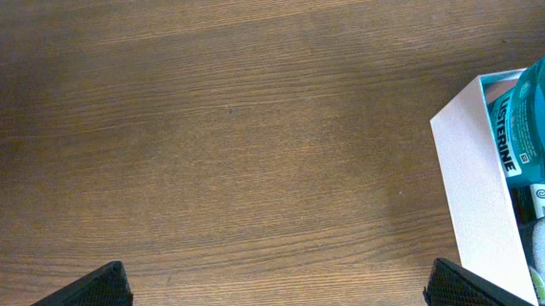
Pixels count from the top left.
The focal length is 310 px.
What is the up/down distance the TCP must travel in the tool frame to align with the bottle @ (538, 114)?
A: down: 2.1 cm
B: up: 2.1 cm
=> B: up: 2.1 cm
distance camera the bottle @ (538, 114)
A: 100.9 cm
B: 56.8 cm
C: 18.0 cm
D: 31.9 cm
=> C: 18.0 cm
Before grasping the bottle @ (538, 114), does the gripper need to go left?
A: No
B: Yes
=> A: No
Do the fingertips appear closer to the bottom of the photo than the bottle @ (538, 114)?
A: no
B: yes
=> B: yes
